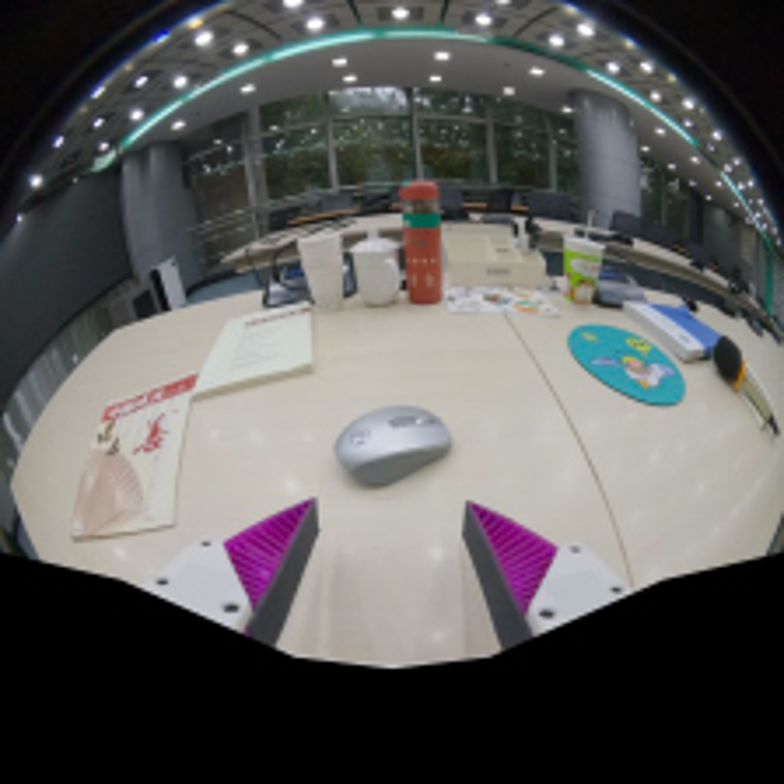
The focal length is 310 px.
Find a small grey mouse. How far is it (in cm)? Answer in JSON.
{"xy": [386, 446], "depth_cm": 23.7}
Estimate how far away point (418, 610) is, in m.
0.158
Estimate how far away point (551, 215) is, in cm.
260.0
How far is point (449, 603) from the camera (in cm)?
15.9
